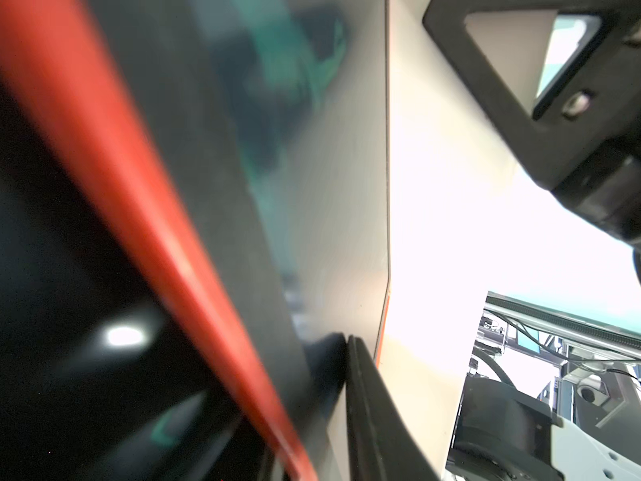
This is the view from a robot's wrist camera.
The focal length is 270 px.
The spot at 609,20 or the spot at 481,426: which one is farther away from the camera? Answer: spot at 481,426
From where this photo was taken, how far away is the spot at 505,405 in cm? Just the number. Answer: 29.1
Please compute the straight-line distance between the spot at 481,426 and the spot at 389,412. Measure in cm. Just the number. Answer: 29.1
How much more distant than the spot at 470,19 is the spot at 547,407 in cm? Just the number. Answer: 18.5
Pick the nearer of the spot at 518,52 and the spot at 389,412. Answer: spot at 389,412
